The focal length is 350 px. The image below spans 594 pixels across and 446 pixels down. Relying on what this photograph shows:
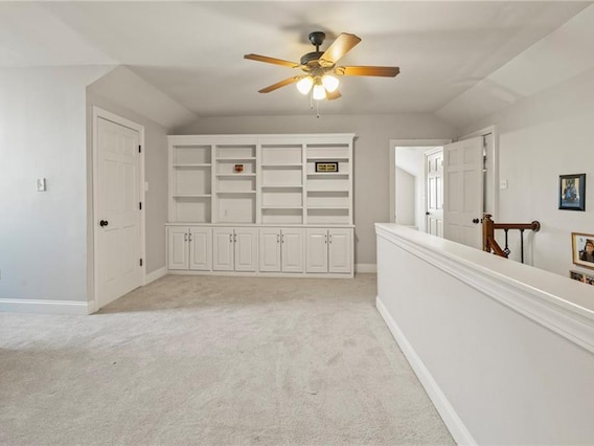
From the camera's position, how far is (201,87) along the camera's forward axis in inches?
163

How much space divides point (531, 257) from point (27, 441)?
14.3 ft

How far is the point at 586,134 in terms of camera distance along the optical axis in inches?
118

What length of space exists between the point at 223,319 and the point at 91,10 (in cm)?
265

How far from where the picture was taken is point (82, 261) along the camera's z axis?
11.2 feet

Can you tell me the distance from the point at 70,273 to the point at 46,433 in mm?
2117

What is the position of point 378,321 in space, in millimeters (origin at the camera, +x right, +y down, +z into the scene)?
(737, 900, 3185)

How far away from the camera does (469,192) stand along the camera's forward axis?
15.8ft

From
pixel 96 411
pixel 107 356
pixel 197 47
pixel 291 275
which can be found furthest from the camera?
pixel 291 275

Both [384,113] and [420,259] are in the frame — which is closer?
[420,259]

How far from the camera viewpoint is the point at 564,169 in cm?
325

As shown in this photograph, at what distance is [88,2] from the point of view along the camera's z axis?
234 cm

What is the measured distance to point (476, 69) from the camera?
3603 mm

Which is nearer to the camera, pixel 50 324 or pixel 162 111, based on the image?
pixel 50 324

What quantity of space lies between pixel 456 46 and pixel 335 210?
114 inches

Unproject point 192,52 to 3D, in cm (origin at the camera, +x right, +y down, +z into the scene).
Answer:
(-95, -155, 316)

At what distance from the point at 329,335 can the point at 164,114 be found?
3.75 m

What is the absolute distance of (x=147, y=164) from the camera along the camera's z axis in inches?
186

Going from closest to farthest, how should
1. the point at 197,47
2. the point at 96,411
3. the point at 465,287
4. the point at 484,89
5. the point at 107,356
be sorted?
1. the point at 465,287
2. the point at 96,411
3. the point at 107,356
4. the point at 197,47
5. the point at 484,89

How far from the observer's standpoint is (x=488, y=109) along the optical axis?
4.44 metres

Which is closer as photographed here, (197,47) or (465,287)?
(465,287)

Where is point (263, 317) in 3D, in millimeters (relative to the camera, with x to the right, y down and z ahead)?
(-323, 898, 3304)

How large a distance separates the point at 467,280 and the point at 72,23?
3213mm
